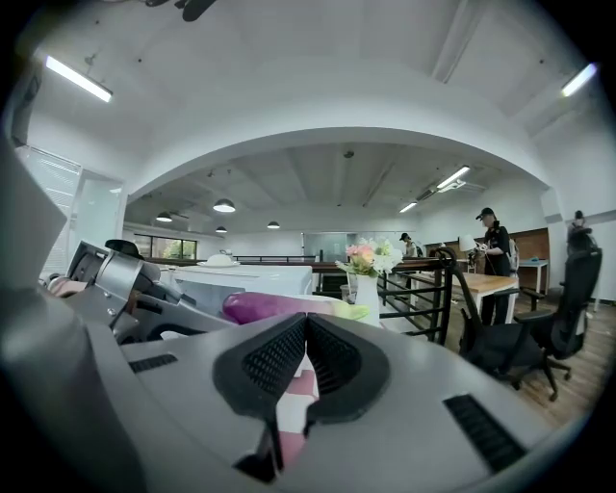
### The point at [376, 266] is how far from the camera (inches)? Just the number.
15.6

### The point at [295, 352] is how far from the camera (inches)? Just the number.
3.5

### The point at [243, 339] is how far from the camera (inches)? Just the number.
2.5

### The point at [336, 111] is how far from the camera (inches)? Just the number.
41.9

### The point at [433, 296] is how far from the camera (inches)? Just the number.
40.1

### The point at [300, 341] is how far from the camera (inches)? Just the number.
3.7

